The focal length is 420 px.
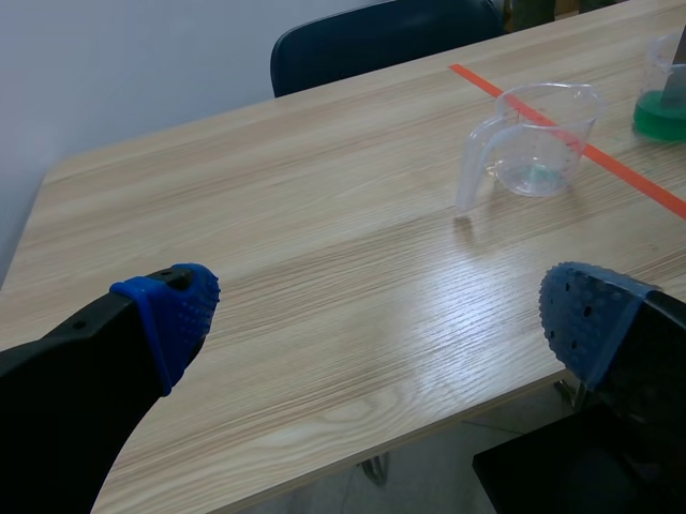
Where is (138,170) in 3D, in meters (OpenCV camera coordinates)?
(-0.289, -0.132, 0.583)

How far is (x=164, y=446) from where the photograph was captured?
29.5 cm

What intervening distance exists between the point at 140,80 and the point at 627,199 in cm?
75.0

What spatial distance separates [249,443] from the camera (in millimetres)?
289

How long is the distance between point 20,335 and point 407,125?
49.6cm

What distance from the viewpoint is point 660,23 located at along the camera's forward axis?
0.689 metres

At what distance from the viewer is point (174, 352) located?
97 mm

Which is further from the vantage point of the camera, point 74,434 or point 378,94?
point 378,94

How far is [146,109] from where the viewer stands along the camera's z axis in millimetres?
745

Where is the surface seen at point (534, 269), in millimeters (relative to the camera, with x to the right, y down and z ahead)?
(163, 4, 363)

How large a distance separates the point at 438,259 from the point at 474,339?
91 millimetres

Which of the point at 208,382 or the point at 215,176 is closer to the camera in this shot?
the point at 208,382

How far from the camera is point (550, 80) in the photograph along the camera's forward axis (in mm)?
605

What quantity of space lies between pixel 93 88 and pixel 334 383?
64.9 centimetres

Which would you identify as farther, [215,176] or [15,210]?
[15,210]

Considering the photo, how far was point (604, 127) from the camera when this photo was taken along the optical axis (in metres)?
0.498

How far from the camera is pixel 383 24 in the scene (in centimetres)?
73.2
